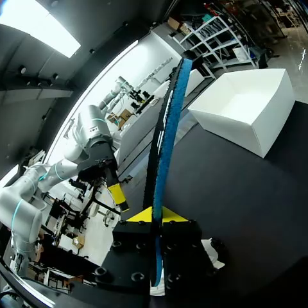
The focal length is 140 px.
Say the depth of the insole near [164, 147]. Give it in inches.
3.3 inches
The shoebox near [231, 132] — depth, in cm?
38.6 centimetres
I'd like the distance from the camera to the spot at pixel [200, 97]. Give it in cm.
56.5 centimetres
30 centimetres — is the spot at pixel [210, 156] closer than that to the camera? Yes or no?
no
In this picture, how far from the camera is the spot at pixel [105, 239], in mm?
2140 millimetres
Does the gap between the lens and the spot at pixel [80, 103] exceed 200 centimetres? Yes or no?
yes
